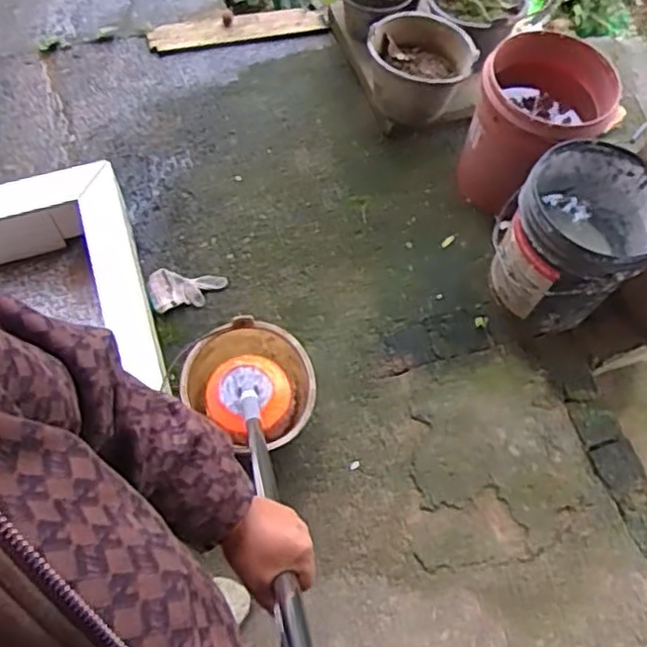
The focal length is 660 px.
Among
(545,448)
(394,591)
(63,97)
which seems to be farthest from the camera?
(63,97)

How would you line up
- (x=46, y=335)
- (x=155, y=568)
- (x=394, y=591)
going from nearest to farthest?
(x=155, y=568), (x=46, y=335), (x=394, y=591)

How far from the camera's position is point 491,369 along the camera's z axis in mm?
1597

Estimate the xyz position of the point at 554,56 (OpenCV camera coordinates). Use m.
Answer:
(0.568, -0.655, 1.614)

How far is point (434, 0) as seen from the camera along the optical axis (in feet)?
6.026

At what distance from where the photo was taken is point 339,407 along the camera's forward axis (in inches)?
59.65

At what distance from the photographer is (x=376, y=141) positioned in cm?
188.2

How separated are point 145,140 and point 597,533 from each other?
1519 millimetres

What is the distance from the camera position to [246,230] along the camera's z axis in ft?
5.590

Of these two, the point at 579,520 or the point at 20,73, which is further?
the point at 20,73

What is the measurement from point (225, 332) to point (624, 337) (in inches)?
38.60

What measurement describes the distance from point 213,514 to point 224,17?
1.906 meters

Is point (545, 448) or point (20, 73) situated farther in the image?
point (20, 73)

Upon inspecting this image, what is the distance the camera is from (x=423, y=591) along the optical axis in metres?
1.361

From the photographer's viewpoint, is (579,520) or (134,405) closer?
(134,405)

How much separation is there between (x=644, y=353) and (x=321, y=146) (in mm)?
1049

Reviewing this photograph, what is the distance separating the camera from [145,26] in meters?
1.987

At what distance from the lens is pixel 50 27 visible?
1989 mm

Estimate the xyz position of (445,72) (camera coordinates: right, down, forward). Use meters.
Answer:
(0.340, -0.697, 1.826)

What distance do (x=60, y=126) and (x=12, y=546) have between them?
185.4cm

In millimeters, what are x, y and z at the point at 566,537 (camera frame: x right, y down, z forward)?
(533, 470, 1441)

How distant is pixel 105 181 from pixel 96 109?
1.530ft

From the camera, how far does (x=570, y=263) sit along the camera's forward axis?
136.0cm
